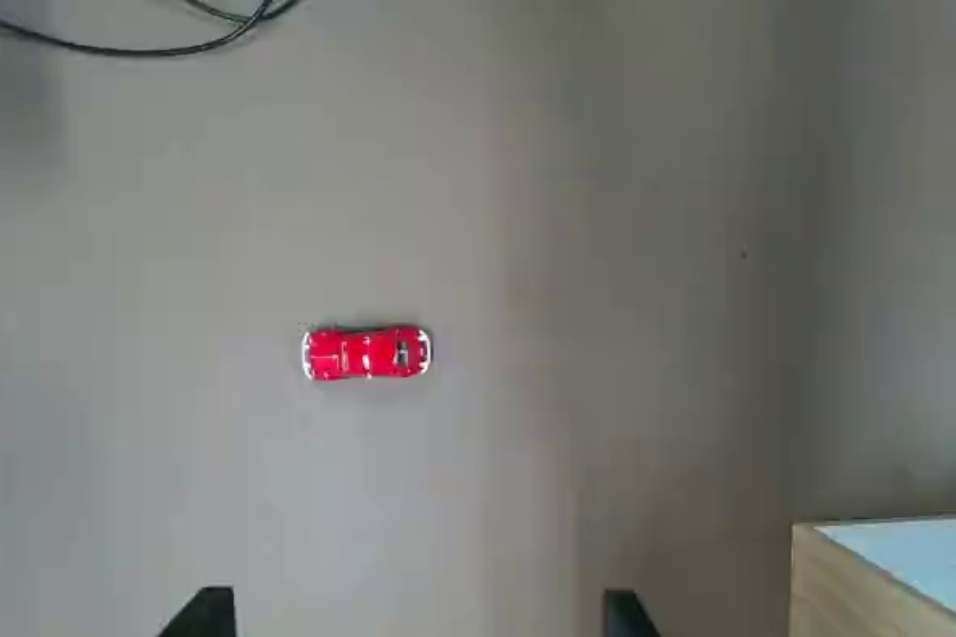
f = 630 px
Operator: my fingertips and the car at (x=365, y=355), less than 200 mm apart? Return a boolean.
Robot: False
